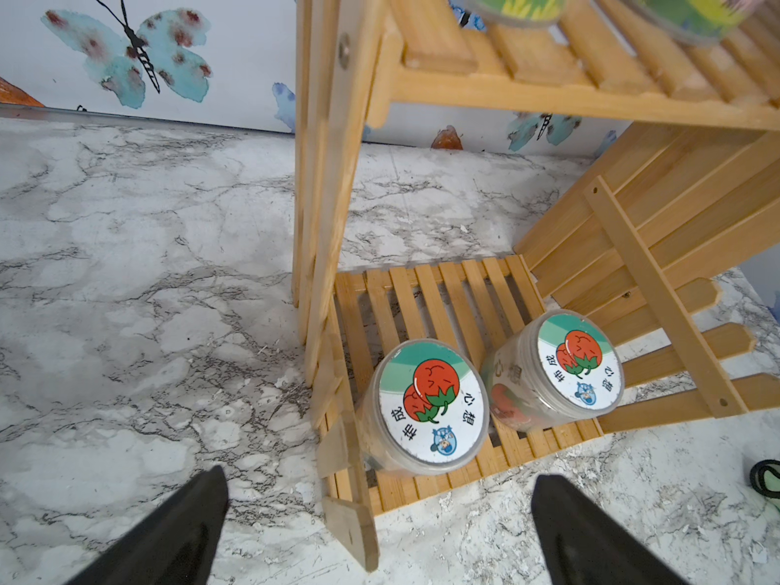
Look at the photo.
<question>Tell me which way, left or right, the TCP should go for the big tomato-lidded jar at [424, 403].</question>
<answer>The big tomato-lidded jar at [424, 403]? right.</answer>
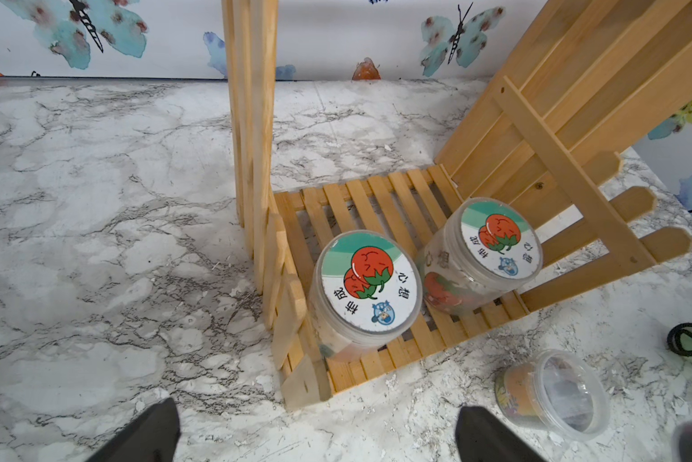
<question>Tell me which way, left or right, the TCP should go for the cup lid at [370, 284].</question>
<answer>The cup lid at [370, 284]? right.</answer>
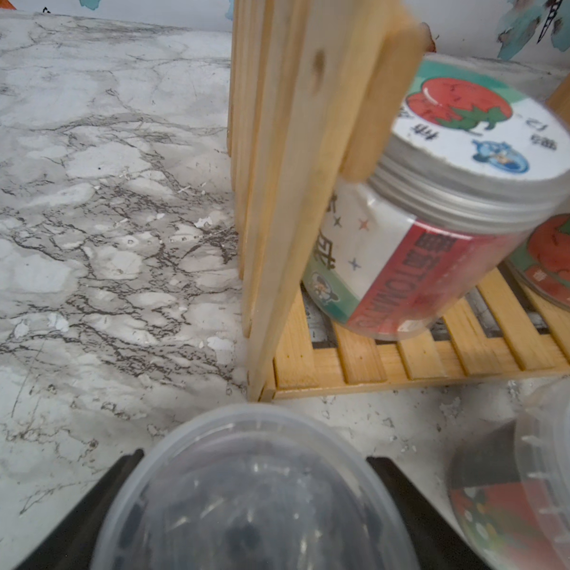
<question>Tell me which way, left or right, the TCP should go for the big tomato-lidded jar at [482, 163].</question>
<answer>The big tomato-lidded jar at [482, 163]? right.</answer>
